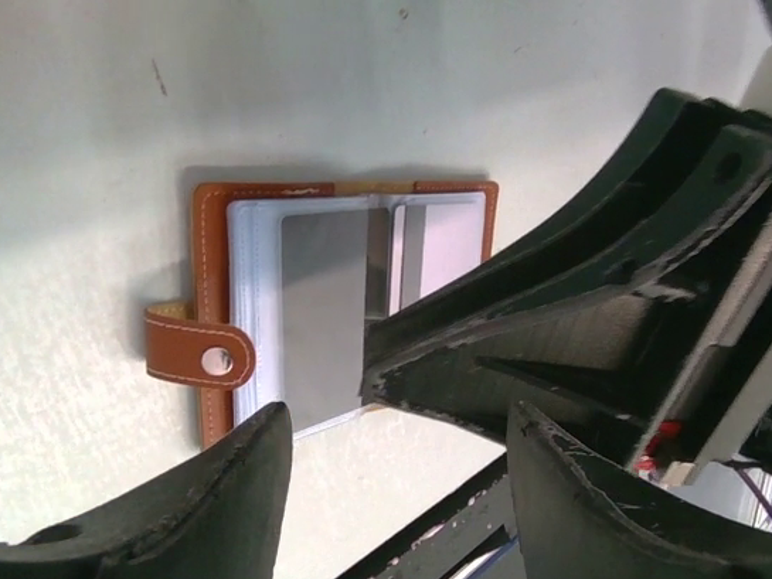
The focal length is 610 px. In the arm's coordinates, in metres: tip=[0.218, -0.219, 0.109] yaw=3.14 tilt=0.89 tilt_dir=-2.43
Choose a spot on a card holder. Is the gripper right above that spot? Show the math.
Card holder: pixel (199, 350)
Spot straight below the gripper: (253, 344)
Error right in the image ≈ -0.015 m
Error up in the image ≈ 0.000 m
Image right, in the arm's axes = (cos(yaw), sin(yaw)) = (cos(3.14), sin(3.14)) = (-1.000, 0.002)
Image up, in the arm's axes = (-sin(yaw), cos(yaw)) = (-0.002, -1.000)
Move = error right × image right + error up × image up = -0.015 × (-1.000, 0.002) + 0.000 × (-0.002, -1.000) = (0.015, 0.000) m
Goal = tip + move = (0.218, -0.219) + (0.015, 0.000) = (0.233, -0.219) m
Distance to move = √(0.015² + 0.000²) = 0.015 m
Lined up (within 0.02 m)? 0.015 < 0.02, so yes
